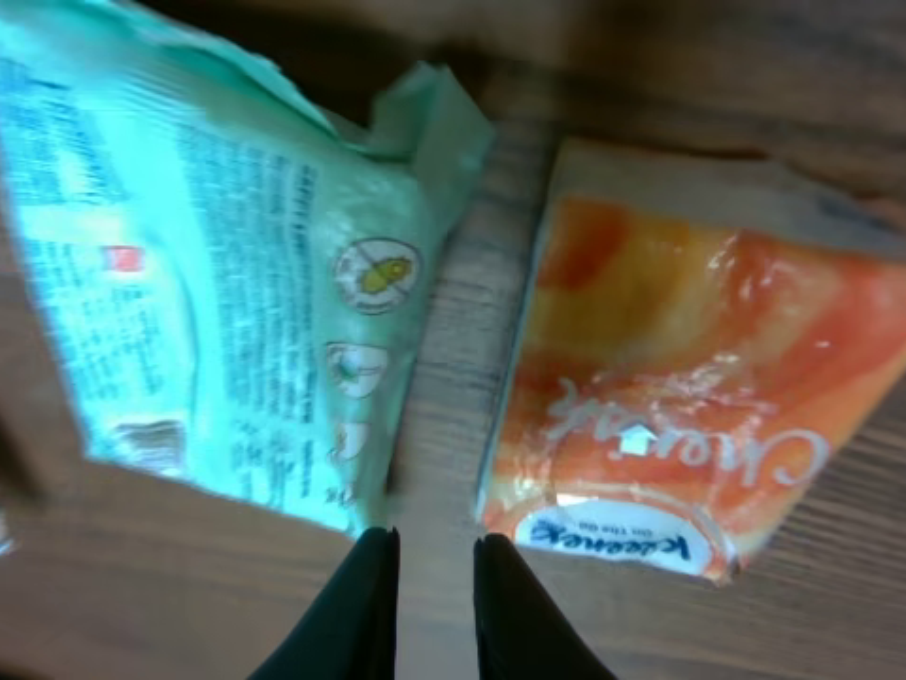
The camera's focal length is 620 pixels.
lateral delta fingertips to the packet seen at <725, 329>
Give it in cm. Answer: right: 3.8 cm
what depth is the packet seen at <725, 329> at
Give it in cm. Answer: roughly 8.1 cm
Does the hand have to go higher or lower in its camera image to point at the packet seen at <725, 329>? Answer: up
